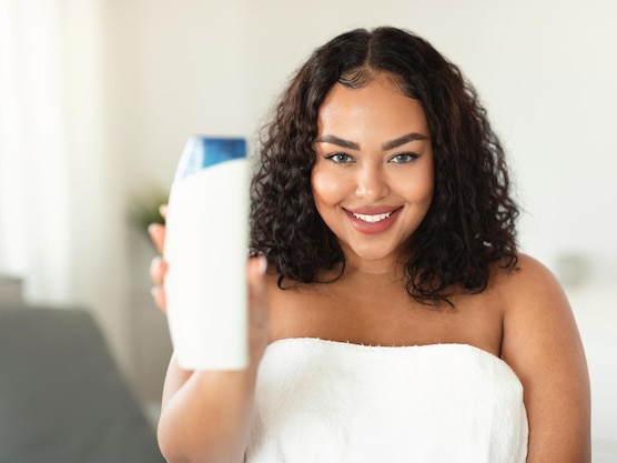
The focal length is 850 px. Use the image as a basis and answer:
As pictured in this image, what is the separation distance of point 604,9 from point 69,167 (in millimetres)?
1257

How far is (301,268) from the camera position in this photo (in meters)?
0.92

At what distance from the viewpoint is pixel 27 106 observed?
6.00 feet

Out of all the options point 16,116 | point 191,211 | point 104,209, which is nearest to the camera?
point 191,211

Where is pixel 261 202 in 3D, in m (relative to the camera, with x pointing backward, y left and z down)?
(-0.99, 0.05, -0.03)

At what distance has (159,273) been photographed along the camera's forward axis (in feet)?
2.06

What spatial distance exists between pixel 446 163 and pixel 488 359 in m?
0.20

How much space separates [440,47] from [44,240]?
1.01 meters

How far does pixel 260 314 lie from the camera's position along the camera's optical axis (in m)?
0.65

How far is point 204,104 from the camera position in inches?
90.3

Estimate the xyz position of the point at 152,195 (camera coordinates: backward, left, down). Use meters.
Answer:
(-2.26, 0.41, -0.09)

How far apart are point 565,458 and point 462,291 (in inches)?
8.0

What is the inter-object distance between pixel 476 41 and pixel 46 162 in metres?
1.01

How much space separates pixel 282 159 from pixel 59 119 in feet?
3.76

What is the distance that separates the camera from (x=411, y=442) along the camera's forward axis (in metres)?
0.82

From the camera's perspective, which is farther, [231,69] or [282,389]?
[231,69]

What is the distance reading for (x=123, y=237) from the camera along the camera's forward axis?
2249mm

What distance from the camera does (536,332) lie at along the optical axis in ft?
2.85

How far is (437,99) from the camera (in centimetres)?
87

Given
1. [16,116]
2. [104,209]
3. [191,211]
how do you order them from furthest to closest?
[104,209]
[16,116]
[191,211]

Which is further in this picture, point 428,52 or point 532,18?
point 532,18

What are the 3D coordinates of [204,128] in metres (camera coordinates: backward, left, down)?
(-2.32, 0.28, -0.28)
